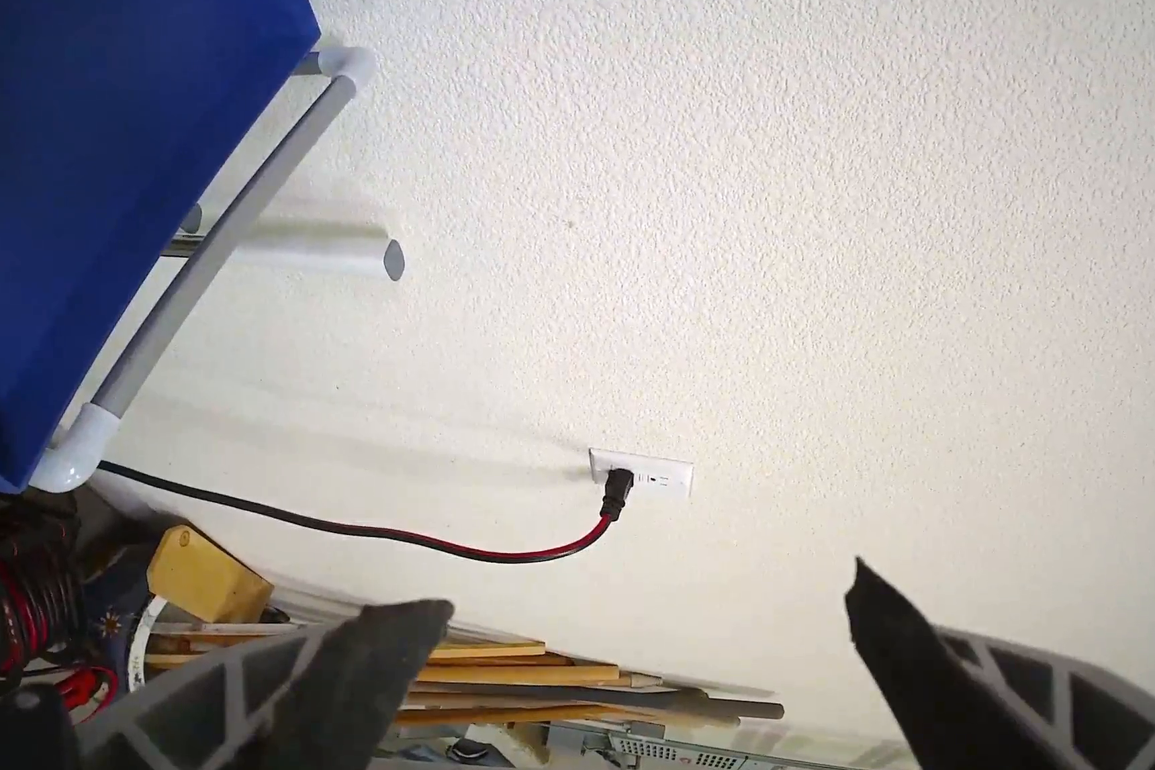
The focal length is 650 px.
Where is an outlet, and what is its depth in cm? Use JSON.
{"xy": [640, 476], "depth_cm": 73.2}
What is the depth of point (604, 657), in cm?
137.9
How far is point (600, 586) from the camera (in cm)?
103.6
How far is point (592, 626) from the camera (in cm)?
122.0
